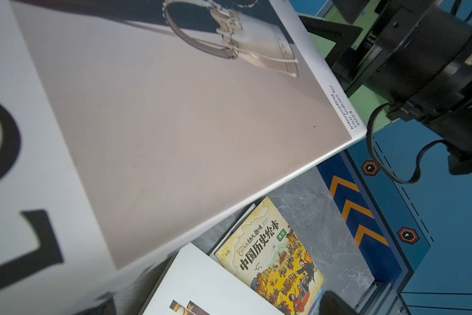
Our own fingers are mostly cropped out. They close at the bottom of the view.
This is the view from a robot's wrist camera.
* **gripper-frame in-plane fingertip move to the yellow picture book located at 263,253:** right 96 mm; down 252 mm
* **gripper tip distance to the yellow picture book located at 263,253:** 396 mm
